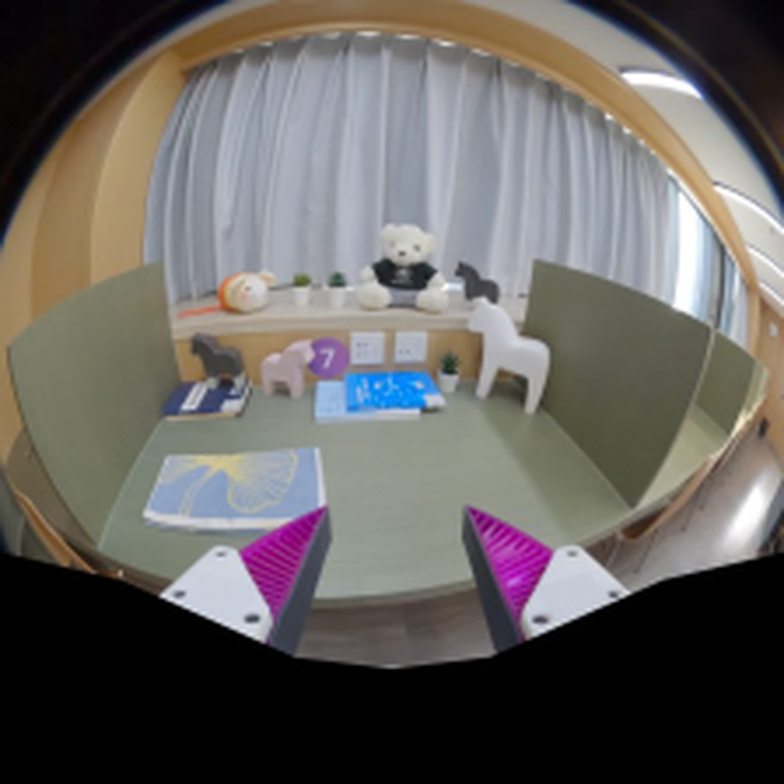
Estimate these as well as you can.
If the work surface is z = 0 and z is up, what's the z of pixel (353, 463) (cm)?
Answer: 0.0 cm
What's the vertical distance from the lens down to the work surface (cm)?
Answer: 41.2 cm
